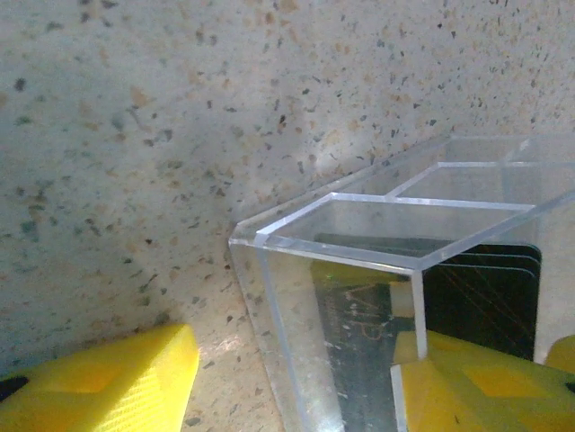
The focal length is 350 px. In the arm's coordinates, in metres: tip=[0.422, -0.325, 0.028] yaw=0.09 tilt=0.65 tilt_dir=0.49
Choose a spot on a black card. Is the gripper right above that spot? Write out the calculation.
Black card: at (485, 288)
Where the gripper would land: (282, 336)
Error right in the picture: about 0.055 m
Error up in the picture: about 0.010 m
Picture right, in the arm's axes = (cos(yaw), sin(yaw)) = (cos(0.09), sin(0.09)) = (0.996, 0.090)
Picture up, in the arm's axes = (-sin(yaw), cos(yaw)) = (-0.090, 0.996)
Move = error right * picture right + error up * picture up = 0.055 * (0.996, 0.090) + 0.010 * (-0.090, 0.996) = (0.054, 0.015) m
Target = tip + move = (0.422, -0.325) + (0.054, 0.015) = (0.476, -0.310) m
Distance to move = sqrt(0.054^2 + 0.015^2) = 0.056 m
Lined up (within 0.02 m)? 0.056 >= 0.02, so no
